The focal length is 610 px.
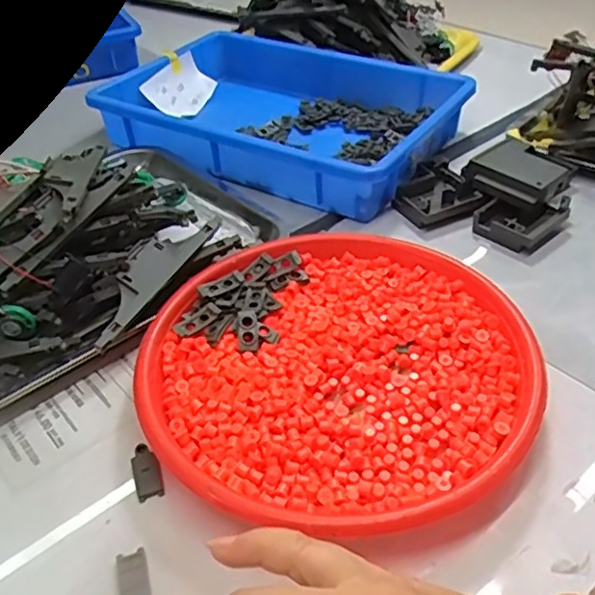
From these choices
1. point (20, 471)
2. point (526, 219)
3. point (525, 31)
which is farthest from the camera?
point (525, 31)

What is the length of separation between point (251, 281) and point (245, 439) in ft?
0.48

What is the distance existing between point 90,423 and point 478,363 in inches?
10.18

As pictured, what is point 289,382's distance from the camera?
395 millimetres

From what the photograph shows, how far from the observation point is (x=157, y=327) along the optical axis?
0.43m

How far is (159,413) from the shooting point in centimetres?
37.3

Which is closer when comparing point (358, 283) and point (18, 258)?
point (18, 258)

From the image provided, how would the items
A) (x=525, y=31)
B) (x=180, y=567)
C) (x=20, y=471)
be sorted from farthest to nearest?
(x=525, y=31)
(x=20, y=471)
(x=180, y=567)

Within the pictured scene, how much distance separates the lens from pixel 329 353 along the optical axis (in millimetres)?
415

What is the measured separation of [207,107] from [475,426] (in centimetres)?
58.3

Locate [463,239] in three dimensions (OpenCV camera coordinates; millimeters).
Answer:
(147, -52, 542)

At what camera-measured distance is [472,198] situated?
21.97 inches

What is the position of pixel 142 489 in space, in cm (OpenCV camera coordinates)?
(-9.1, 11.2, 35.8)

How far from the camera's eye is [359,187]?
1.772ft

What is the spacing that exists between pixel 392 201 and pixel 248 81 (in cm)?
35.4

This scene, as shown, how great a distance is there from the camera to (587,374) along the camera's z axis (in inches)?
16.42

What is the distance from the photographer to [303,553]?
0.648ft

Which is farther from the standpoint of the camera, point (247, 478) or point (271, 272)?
point (271, 272)

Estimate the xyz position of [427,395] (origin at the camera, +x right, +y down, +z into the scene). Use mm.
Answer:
(83, 62, 391)

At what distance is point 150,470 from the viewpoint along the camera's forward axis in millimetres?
366

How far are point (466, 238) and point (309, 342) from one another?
0.659 feet

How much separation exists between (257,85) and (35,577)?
673mm

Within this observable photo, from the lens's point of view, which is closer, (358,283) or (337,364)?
(337,364)
